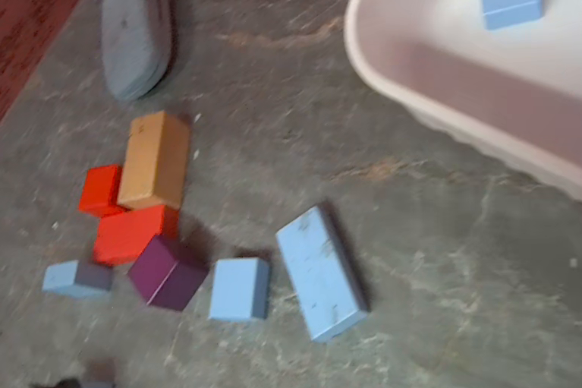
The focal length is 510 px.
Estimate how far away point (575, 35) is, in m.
0.272
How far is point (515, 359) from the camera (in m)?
0.228
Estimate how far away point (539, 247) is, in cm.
24.2
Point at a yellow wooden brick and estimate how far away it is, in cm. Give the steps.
Position in the image: (152, 178)
Edges: (149, 206), (160, 113)
Span in the image = √((160 − 149)² + (206 − 113)²) = 94 px
Actual span ≈ 6.1 cm
Distance = focal length × actual span ÷ span in the image = 510 × 6.1 ÷ 94 = 33.1 cm
